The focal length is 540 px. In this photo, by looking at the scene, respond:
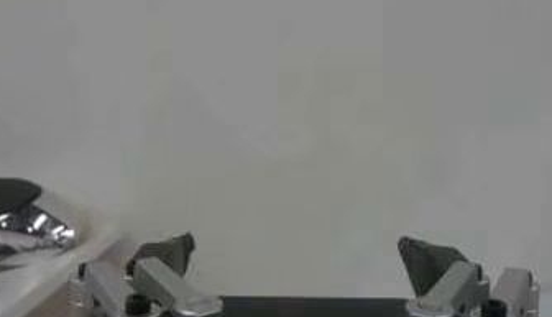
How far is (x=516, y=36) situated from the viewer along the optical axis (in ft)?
2.031

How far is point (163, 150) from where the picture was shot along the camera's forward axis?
711 millimetres

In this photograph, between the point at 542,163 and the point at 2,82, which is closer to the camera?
the point at 542,163

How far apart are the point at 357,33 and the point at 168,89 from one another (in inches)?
9.86

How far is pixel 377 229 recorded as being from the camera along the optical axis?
2.255ft

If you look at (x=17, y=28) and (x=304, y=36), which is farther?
(x=17, y=28)

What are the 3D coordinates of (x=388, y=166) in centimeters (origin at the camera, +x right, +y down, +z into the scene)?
(13.9, 0.9, 67.0)

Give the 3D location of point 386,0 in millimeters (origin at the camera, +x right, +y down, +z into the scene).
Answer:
(133, -189, 633)

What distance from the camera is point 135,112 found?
70.8 centimetres

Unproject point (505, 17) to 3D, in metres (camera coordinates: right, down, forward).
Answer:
(0.268, -0.165, 0.617)

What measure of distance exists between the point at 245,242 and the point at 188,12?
30.5cm

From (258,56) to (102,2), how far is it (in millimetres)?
217

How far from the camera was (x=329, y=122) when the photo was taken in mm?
671

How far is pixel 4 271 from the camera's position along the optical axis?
0.626m

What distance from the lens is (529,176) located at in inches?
25.45

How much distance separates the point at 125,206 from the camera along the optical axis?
73.5cm

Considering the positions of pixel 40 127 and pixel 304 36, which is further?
pixel 40 127

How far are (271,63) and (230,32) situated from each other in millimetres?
65

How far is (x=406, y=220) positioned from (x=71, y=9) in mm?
509

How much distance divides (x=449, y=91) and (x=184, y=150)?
340 mm

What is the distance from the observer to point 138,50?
2.266 ft
